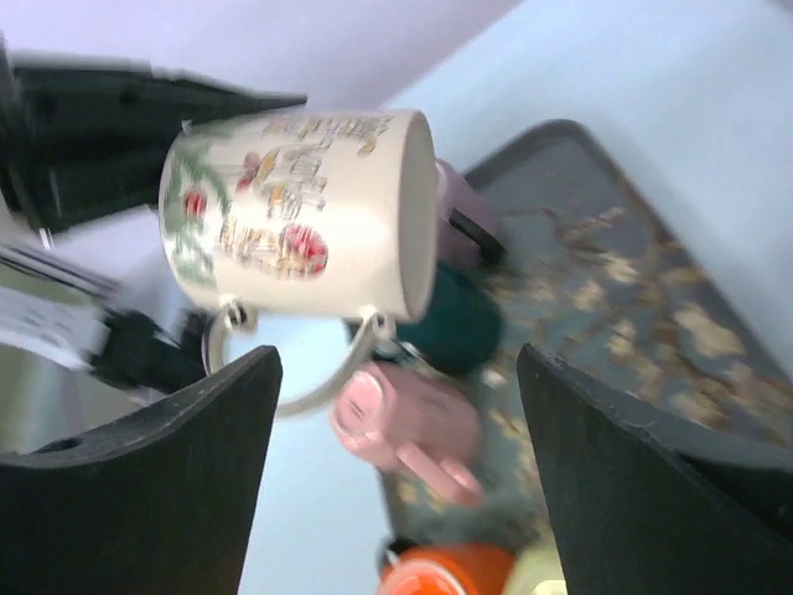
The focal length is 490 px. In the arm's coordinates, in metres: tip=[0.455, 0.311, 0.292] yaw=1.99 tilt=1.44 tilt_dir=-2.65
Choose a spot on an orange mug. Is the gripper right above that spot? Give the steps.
Orange mug: pixel (455, 569)
Going straight down, the gripper lands at: (578, 487)
Gap right in the picture ≈ -0.068 m
Gap up in the picture ≈ -0.053 m
Picture right, in the arm's axes = (cos(yaw), sin(yaw)) = (cos(1.99), sin(1.99)) = (-0.407, 0.913)
Picture up, in the arm's axes = (-sin(yaw), cos(yaw)) = (-0.913, -0.407)
Move = gap right * picture right + gap up * picture up = -0.068 * (-0.407, 0.913) + (-0.053) * (-0.913, -0.407) = (0.076, -0.041) m
Goal = tip + move = (0.455, 0.311) + (0.076, -0.041) = (0.531, 0.270) m
Length of the move = sqrt(0.076^2 + (-0.041)^2) = 0.086 m
Lined up (within 0.02 m)? 0.086 >= 0.02, so no
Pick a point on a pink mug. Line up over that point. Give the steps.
Pink mug: pixel (398, 418)
Going straight down, the gripper lands at: (578, 487)
Gap right in the picture ≈ -0.096 m
Gap up in the picture ≈ 0.041 m
Picture right, in the arm's axes = (cos(yaw), sin(yaw)) = (cos(1.99), sin(1.99)) = (-0.407, 0.913)
Picture up, in the arm's axes = (-sin(yaw), cos(yaw)) = (-0.913, -0.407)
Move = gap right * picture right + gap up * picture up = -0.096 * (-0.407, 0.913) + 0.041 * (-0.913, -0.407) = (0.002, -0.104) m
Goal = tip + move = (0.455, 0.311) + (0.002, -0.104) = (0.457, 0.207) m
Length of the move = sqrt(0.002^2 + (-0.104)^2) = 0.104 m
Already lined up (within 0.02 m)? 0.104 >= 0.02, so no
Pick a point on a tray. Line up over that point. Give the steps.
Tray: pixel (596, 285)
Going straight down, the gripper lands at: (578, 487)
Gap right in the picture ≈ 0.045 m
Gap up in the picture ≈ 0.154 m
Picture right, in the arm's axes = (cos(yaw), sin(yaw)) = (cos(1.99), sin(1.99)) = (-0.407, 0.913)
Picture up, in the arm's axes = (-sin(yaw), cos(yaw)) = (-0.913, -0.407)
Move = gap right * picture right + gap up * picture up = 0.045 * (-0.407, 0.913) + 0.154 * (-0.913, -0.407) = (-0.159, -0.022) m
Goal = tip + move = (0.455, 0.311) + (-0.159, -0.022) = (0.296, 0.289) m
Length of the move = sqrt((-0.159)^2 + (-0.022)^2) = 0.161 m
Already lined up (within 0.02 m)? 0.161 >= 0.02, so no
